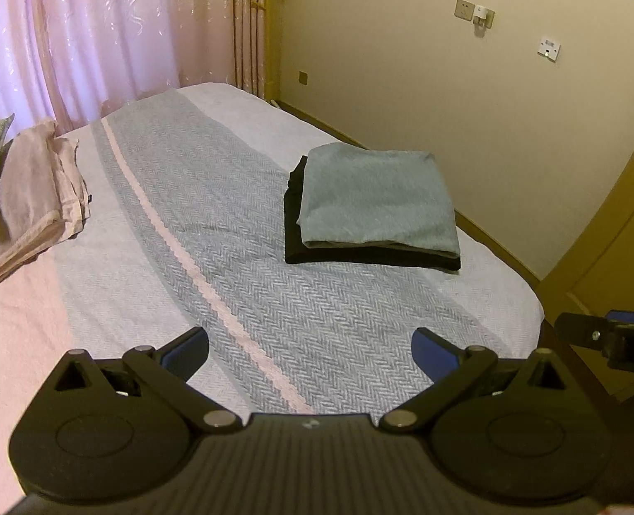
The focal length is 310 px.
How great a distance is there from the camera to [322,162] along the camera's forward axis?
23.27 inches

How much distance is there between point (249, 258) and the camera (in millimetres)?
568

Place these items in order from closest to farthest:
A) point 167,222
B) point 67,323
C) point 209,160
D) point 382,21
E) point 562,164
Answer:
point 67,323
point 167,222
point 209,160
point 562,164
point 382,21

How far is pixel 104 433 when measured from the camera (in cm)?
4.7

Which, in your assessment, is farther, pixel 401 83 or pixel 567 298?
pixel 401 83

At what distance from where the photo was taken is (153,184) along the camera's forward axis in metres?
0.700

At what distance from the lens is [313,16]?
1.539 meters

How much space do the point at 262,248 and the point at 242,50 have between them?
5.698ft

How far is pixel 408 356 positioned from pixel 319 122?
193.4 centimetres

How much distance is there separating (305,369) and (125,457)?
41.7 centimetres

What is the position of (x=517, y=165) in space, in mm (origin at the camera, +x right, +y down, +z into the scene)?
(905, -419, 1140)

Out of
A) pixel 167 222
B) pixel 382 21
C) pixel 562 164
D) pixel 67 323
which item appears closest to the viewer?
pixel 67 323

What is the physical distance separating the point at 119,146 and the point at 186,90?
0.423m

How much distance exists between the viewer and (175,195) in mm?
673

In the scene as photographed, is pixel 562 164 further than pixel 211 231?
Yes

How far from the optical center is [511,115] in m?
1.047

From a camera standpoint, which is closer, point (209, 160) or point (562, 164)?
point (209, 160)

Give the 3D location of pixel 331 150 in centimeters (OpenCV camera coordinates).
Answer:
(2.9, -21.9, 60.6)

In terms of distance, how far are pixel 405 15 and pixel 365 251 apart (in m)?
1.366

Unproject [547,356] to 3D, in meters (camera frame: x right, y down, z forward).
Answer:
(0.073, 0.031, 0.074)

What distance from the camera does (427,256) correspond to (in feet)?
1.839

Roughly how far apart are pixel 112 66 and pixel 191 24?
20.41 inches

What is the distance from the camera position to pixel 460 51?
1.064 meters
